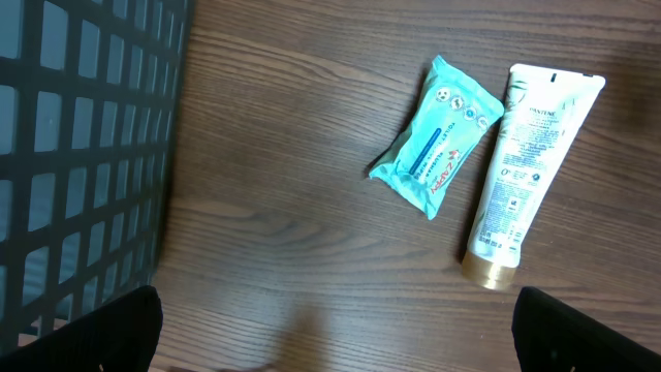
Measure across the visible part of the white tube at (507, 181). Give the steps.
Real span ≈ 21.6 cm
Edges: (464, 274), (560, 70)
Span in pixels = sqrt((560 - 464)^2 + (274 - 70)^2) = 225 px
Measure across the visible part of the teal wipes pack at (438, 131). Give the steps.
Real span ≈ 12.5 cm
Edges: (398, 193), (473, 79)
Span in pixels = sqrt((473 - 398)^2 + (193 - 79)^2) = 136 px
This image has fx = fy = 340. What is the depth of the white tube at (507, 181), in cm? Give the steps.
Distance = focal length * real span / span in pixels = 340 * 21.6 / 225 = 32.6 cm
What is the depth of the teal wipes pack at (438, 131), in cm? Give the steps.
Distance = focal length * real span / span in pixels = 340 * 12.5 / 136 = 31.2 cm
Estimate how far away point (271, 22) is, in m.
0.320
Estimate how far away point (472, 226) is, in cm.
34.3
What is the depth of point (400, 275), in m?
0.360
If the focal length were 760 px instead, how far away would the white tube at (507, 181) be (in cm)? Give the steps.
Distance = focal length * real span / span in pixels = 760 * 21.6 / 225 = 73.0 cm
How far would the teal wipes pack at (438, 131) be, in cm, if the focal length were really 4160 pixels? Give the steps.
Distance = focal length * real span / span in pixels = 4160 * 12.5 / 136 = 382.4 cm
